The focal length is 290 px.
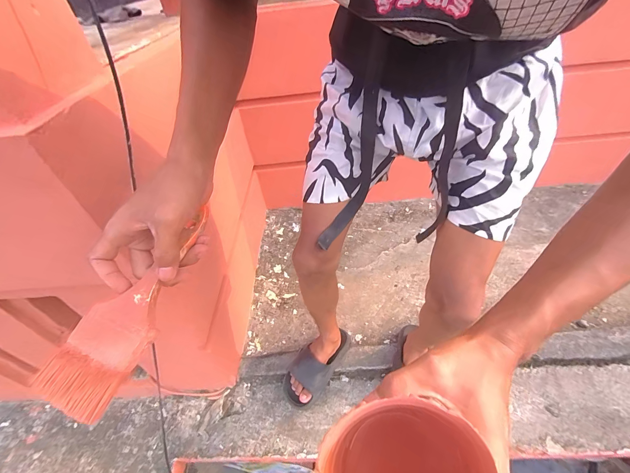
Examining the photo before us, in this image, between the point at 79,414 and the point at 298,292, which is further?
the point at 298,292

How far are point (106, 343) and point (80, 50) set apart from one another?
43.2 centimetres

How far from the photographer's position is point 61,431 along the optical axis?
859 mm

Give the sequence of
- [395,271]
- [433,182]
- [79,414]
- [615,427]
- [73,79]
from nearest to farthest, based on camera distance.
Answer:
[79,414]
[73,79]
[433,182]
[615,427]
[395,271]

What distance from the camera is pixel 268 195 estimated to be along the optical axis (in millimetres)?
1468

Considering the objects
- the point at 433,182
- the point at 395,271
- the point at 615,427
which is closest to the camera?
the point at 433,182

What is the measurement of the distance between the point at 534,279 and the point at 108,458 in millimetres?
1098

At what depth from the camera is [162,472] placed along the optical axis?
30.07 inches

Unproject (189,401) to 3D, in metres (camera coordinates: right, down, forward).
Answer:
(-0.383, 0.502, 0.881)

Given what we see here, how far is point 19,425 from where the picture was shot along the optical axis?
0.876 meters

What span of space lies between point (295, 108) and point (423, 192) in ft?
2.474

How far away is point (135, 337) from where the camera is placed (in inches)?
9.62

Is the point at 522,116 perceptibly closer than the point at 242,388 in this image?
Yes

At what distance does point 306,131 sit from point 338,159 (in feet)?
3.222

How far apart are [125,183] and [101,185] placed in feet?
0.167

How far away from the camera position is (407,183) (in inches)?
58.09

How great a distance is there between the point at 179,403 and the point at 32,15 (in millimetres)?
939

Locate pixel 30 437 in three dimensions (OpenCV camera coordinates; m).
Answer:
(-0.839, 0.592, 0.851)

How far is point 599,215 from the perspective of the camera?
0.231 metres

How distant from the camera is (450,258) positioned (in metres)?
0.467

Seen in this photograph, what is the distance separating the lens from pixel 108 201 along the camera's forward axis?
17.30 inches

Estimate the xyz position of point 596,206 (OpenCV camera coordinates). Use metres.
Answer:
(0.234, -0.025, 0.239)

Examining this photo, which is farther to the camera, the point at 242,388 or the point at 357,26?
the point at 242,388
